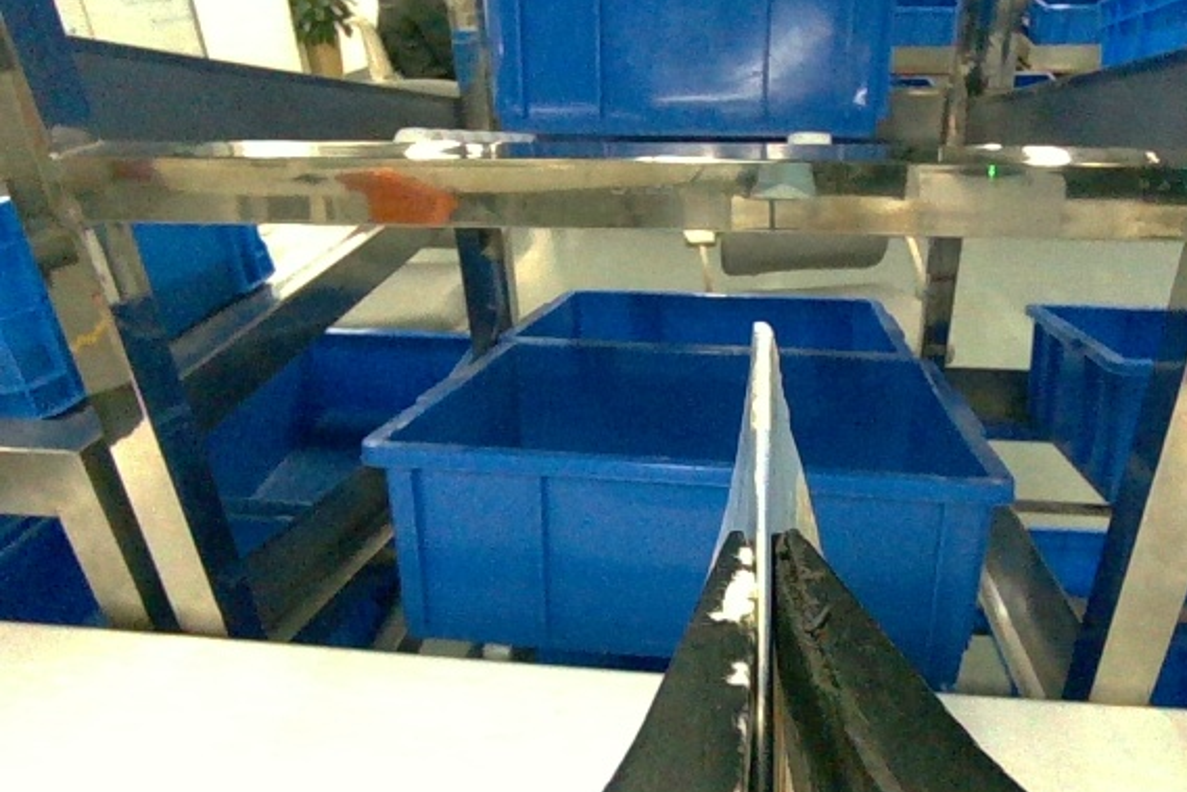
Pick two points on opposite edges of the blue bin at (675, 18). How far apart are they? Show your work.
True size ≈ 31.6 cm
Opposite edges: (490, 18), (889, 18)
Size in pixels = 889 − 490 = 399 px
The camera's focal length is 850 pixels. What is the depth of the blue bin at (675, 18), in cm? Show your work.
Distance from the camera = focal length × true size ÷ size in pixels = 850 × 31.6 ÷ 399 = 67.3 cm
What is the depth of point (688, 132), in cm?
69.1
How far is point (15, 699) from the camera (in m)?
0.55
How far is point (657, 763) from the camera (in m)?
0.06
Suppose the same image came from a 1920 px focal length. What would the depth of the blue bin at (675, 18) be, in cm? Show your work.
Distance from the camera = focal length × true size ÷ size in pixels = 1920 × 31.6 ÷ 399 = 152.1 cm
